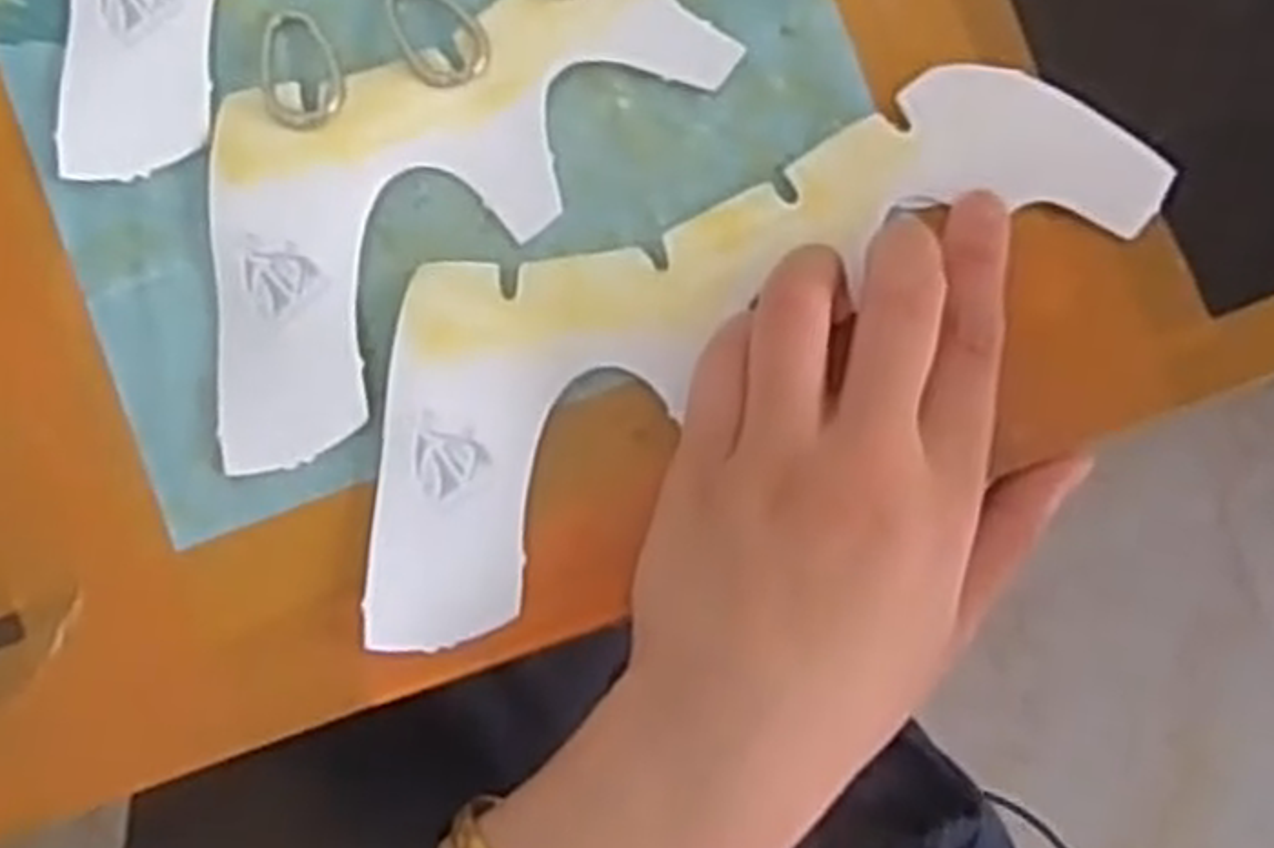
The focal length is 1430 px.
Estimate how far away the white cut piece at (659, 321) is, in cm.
35.3
